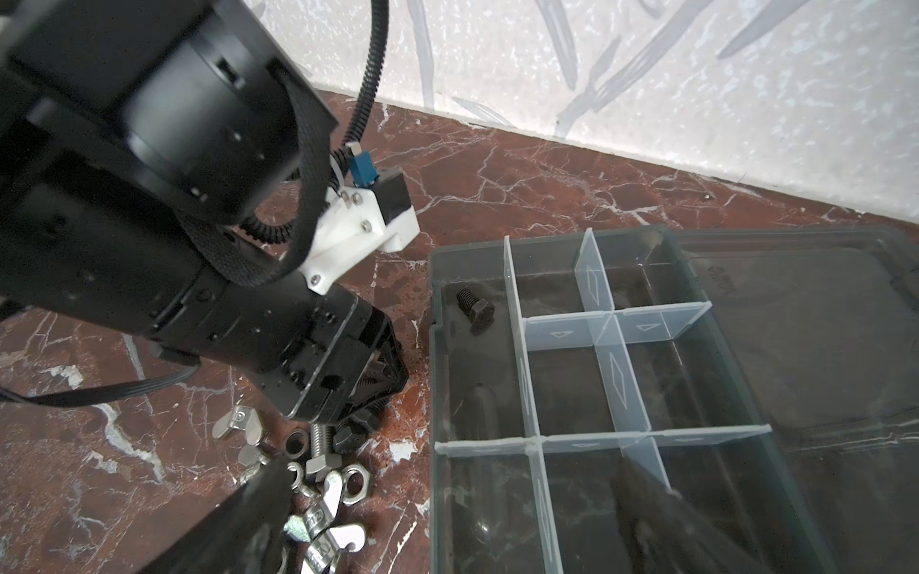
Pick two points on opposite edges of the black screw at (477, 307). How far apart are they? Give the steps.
Real size ≈ 3.8 cm
Opposite edges: (467, 287), (487, 327)
Apparent size = √((487 - 467)² + (327 - 287)²) = 45 px
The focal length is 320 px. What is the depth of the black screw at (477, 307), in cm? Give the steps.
Depth = focal length · real size / apparent size = 320 · 3.8 / 45 = 27.0 cm
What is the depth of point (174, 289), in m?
0.124
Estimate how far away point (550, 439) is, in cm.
18.8
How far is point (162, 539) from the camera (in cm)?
23.6
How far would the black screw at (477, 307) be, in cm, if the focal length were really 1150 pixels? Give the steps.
Depth = focal length · real size / apparent size = 1150 · 3.8 / 45 = 97.1 cm
